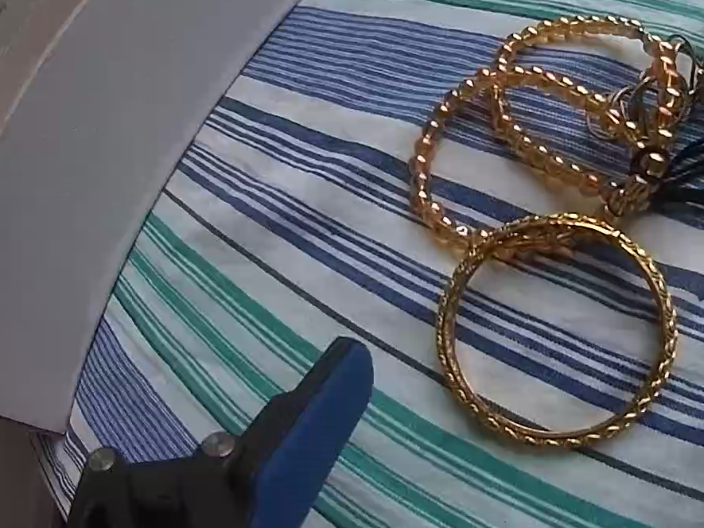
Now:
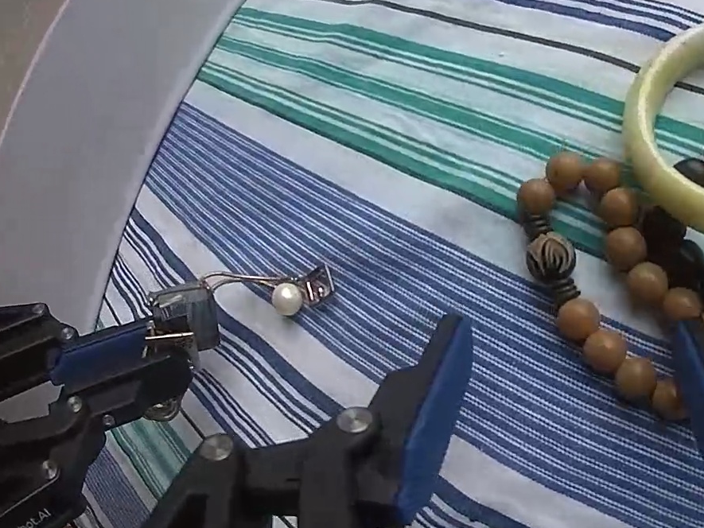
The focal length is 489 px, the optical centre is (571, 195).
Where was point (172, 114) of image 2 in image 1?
[279, 19]
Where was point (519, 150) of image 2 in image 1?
[689, 17]
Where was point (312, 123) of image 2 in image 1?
[478, 4]
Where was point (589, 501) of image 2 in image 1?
out of view
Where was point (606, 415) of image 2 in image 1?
out of view
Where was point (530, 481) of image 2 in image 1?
out of view
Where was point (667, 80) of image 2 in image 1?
out of view
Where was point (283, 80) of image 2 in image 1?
out of view
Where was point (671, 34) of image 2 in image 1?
out of view
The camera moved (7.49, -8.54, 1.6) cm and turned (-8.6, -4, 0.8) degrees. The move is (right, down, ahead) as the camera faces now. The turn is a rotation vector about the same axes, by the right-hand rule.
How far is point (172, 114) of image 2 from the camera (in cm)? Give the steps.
Match in image 1: (279, 19)
Lens distortion: too large to triangulate
Estimated depth ≈ 19.9 cm
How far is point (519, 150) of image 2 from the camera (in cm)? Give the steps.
Match in image 1: (689, 17)
Lens distortion: too large to triangulate
Estimated depth ≈ 15.2 cm
